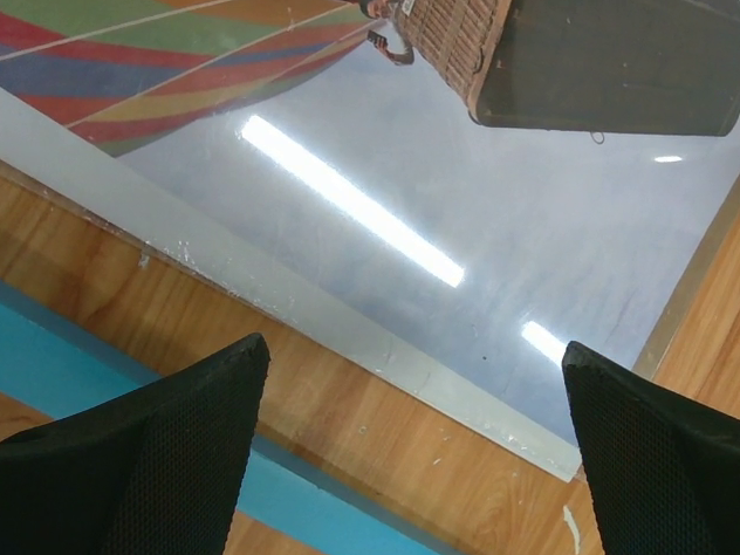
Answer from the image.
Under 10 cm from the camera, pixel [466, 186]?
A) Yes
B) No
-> B)
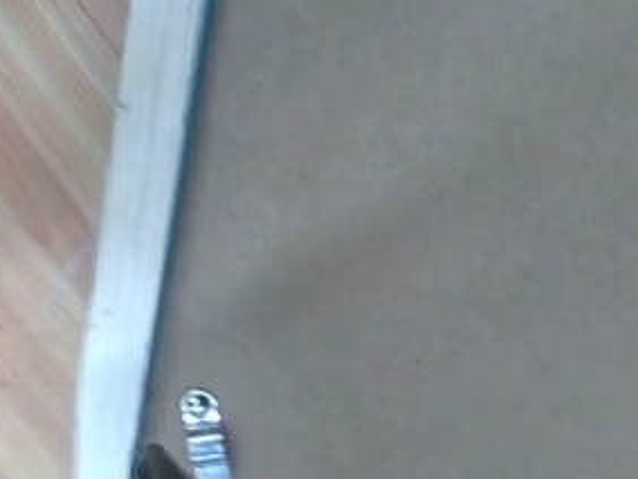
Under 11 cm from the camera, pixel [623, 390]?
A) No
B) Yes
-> A)
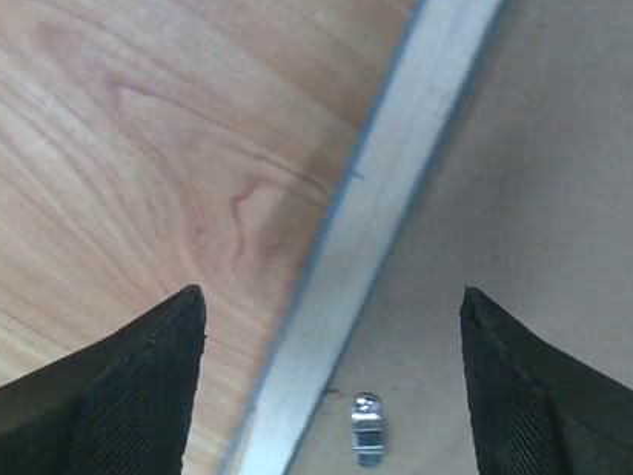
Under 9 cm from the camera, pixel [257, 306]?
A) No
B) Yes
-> A)
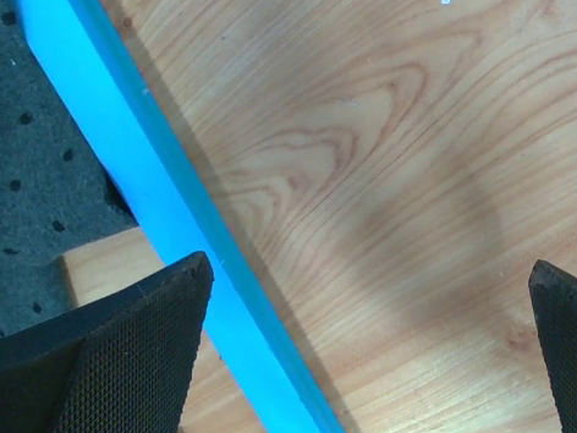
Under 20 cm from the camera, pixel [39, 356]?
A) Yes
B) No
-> A)
